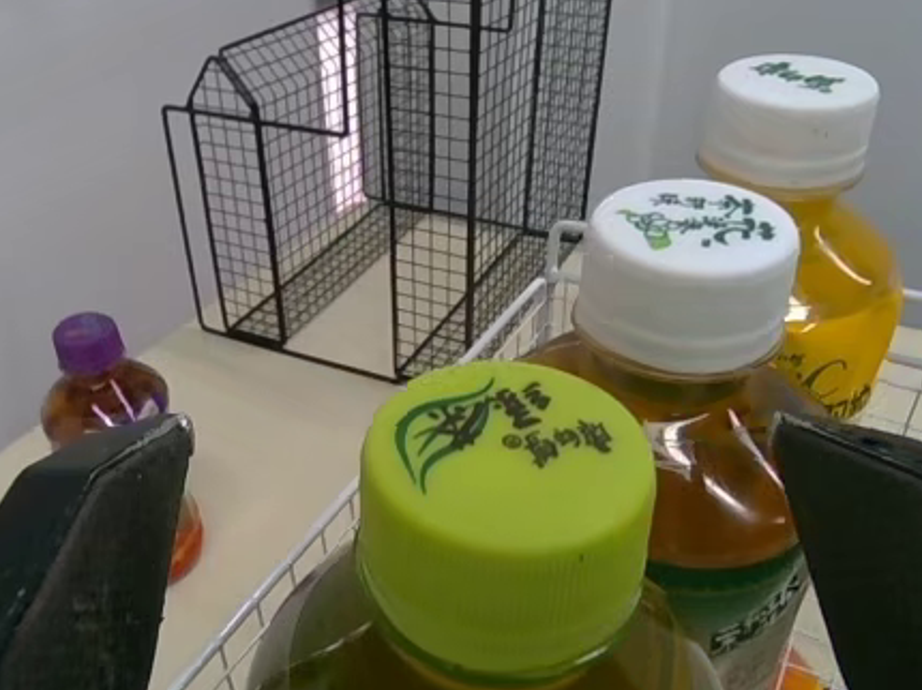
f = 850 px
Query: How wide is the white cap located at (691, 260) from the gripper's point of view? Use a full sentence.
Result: A grasp on the white cap located at (691, 260) requires a jaw opening of about 29 mm.
